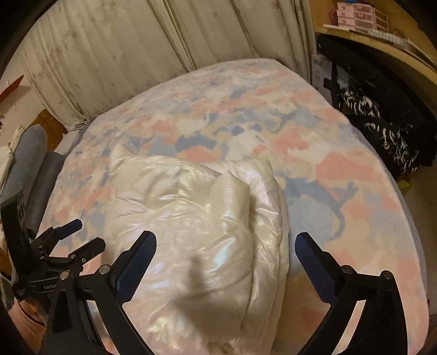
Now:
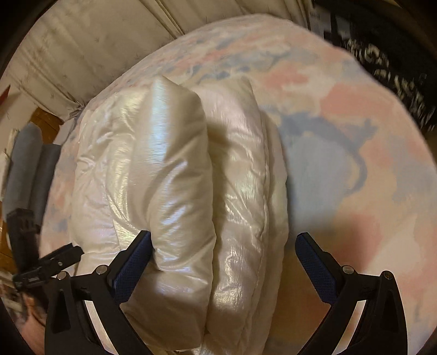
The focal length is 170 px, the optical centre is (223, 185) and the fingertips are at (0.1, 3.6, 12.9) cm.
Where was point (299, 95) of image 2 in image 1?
[301, 160]
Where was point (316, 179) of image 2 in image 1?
[307, 230]
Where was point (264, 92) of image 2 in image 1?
[273, 155]
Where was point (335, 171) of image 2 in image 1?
[322, 225]
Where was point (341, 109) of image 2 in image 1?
[331, 175]
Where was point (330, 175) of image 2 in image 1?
[318, 227]
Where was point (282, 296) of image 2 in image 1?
[284, 308]
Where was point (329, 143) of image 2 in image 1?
[319, 204]
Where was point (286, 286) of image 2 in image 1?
[286, 302]
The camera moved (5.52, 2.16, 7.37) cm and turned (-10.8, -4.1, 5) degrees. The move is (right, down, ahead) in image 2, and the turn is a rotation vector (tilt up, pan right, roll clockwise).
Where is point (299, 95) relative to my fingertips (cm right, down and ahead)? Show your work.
In image 1: (301, 160)
Lens distortion: too large to triangulate
Depth by eye ~ 23.6 cm
Right of the camera ~ 12.8 cm
Down from the camera ~ -15.3 cm
Offset = (right, down, depth) - fingertips = (12.8, -15.3, 23.6) - (0.1, 3.6, 12.9) = (12.7, -18.9, 10.7) cm
Would the fingertips close on that exact spot? no
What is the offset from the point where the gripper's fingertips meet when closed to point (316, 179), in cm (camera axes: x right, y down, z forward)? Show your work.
In image 1: (307, 230)
Lens distortion: too large to triangulate
Depth by eye ~ 17.8 cm
Right of the camera ~ 10.8 cm
Down from the camera ~ -0.7 cm
Offset = (right, down, depth) - fingertips = (10.8, -0.7, 17.8) - (0.1, 3.6, 12.9) = (10.7, -4.3, 4.9) cm
Would the fingertips close on that exact spot? no
